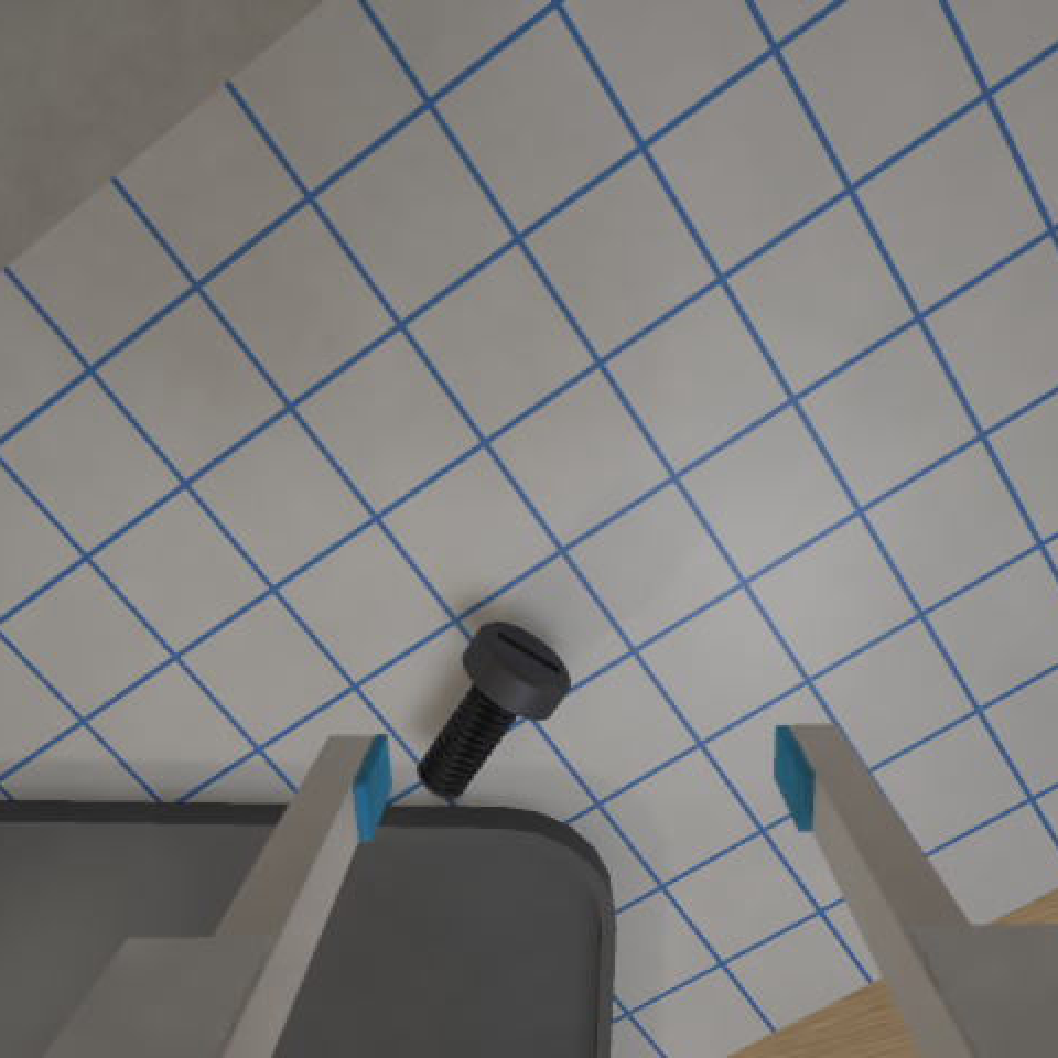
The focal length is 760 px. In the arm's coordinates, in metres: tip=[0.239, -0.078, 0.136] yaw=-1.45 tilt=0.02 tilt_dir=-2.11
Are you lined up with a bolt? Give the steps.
Bolt: at (479, 724)
Where the gripper would land: (567, 555)
Gap right in the image ~ -0.032 m
Gap up in the image ~ -0.051 m
Image right, in the arm's axes = (cos(yaw), sin(yaw)) = (cos(-1.45), sin(-1.45)) = (0.121, -0.993)
Image up, in the arm's axes = (-sin(yaw), cos(yaw)) = (0.993, 0.121)
Move = gap right * image right + gap up * image up = -0.032 * (0.121, -0.993) + (-0.051) * (0.993, 0.121) = (-0.055, 0.026) m
Target = tip + move = (0.239, -0.078) + (-0.055, 0.026) = (0.184, -0.052) m
Distance to move = sqrt((-0.055)**2 + 0.026**2) = 0.061 m
Lined up (within 0.02 m)? 0.061 >= 0.02, so no
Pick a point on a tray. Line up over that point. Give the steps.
Tray: at (380, 981)
Where the gripper would land: (567, 555)
Gap right in the image ~ -0.085 m
Gap up in the image ~ -0.187 m
Image right, in the arm's axes = (cos(yaw), sin(yaw)) = (cos(-1.45), sin(-1.45)) = (0.121, -0.993)
Image up, in the arm's axes = (-sin(yaw), cos(yaw)) = (0.993, 0.121)
Move = gap right * image right + gap up * image up = -0.085 * (0.121, -0.993) + (-0.187) * (0.993, 0.121) = (-0.196, 0.062) m
Target = tip + move = (0.239, -0.078) + (-0.196, 0.062) = (0.043, -0.016) m
Distance to move = sqrt((-0.196)**2 + 0.062**2) = 0.206 m
Lined up before moving (within 0.02 m)? 0.206 >= 0.02, so no
